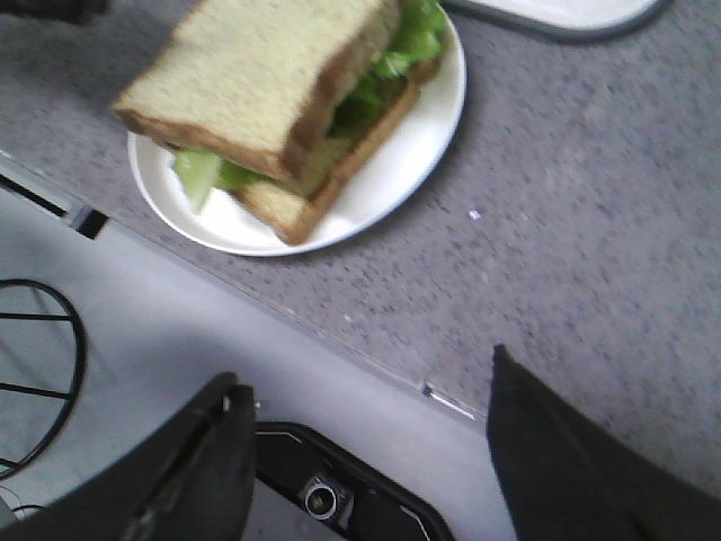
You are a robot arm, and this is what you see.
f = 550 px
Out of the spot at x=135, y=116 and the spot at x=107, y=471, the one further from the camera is the spot at x=135, y=116.
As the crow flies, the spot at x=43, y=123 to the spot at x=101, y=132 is 0.05 meters.
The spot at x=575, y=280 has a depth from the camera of 0.25 meters.
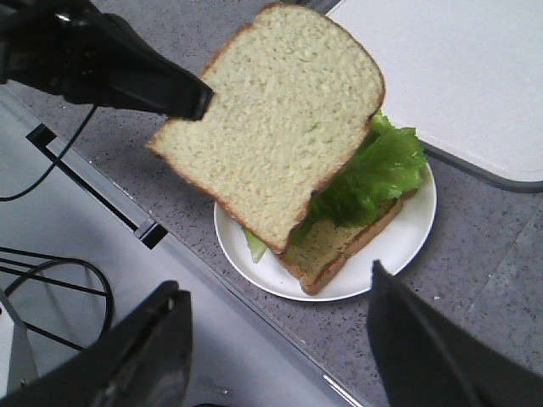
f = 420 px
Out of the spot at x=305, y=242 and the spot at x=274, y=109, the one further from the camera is the spot at x=305, y=242.
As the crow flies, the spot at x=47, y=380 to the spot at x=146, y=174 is 0.38 meters.
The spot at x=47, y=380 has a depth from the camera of 0.07 meters.
